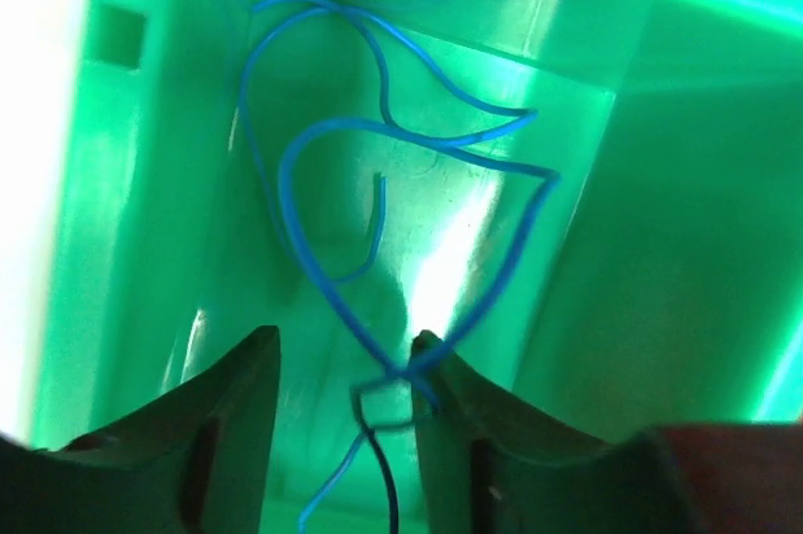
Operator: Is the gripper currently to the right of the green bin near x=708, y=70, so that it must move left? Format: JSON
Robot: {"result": false}
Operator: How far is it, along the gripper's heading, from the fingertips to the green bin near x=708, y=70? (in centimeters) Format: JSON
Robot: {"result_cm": 1.4}
